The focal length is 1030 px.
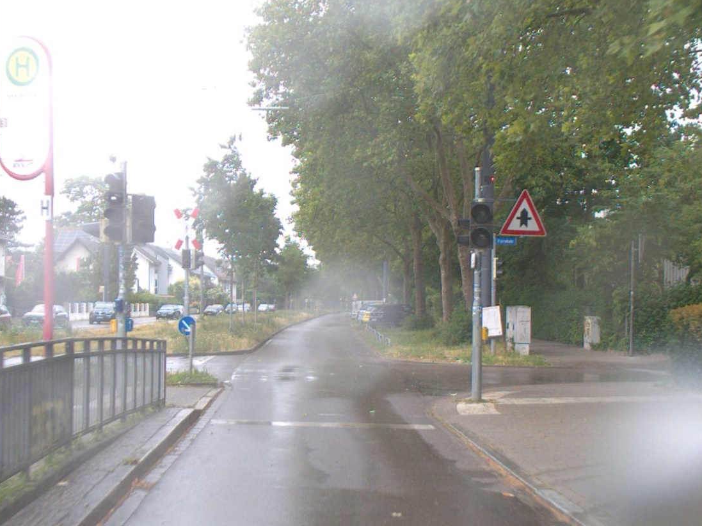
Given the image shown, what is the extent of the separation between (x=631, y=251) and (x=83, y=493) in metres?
26.6

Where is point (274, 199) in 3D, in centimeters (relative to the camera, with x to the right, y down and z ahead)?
(-278, -219, 3723)

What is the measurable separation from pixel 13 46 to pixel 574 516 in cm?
592

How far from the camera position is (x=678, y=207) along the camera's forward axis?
37989mm

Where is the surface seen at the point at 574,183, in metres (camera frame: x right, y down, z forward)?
(8.46, -2.89, 39.59)

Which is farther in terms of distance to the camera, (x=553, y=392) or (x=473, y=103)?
(x=473, y=103)

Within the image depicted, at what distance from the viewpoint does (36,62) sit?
8.82 metres

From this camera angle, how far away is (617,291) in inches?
1246

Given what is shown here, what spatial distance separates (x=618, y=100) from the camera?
18094 millimetres

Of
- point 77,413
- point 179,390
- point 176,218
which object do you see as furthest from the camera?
point 176,218

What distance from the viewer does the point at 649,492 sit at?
27.9 feet

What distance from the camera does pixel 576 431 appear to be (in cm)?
1249

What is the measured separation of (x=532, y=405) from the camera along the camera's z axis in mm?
15753

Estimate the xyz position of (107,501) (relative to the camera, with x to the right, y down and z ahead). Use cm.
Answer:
(-177, 165, 740)

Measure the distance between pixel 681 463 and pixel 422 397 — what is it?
757 centimetres

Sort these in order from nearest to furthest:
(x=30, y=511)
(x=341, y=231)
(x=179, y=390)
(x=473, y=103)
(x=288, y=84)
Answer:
(x=30, y=511) → (x=179, y=390) → (x=473, y=103) → (x=288, y=84) → (x=341, y=231)

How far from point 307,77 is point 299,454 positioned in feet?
94.3

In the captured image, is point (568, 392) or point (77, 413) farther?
point (568, 392)

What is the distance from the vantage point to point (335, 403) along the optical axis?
1624 centimetres

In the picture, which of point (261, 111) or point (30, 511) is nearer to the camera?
point (30, 511)

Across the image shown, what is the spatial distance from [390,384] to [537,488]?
10966 mm

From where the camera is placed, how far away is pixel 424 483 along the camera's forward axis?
904cm

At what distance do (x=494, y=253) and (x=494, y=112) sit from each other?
3153 mm
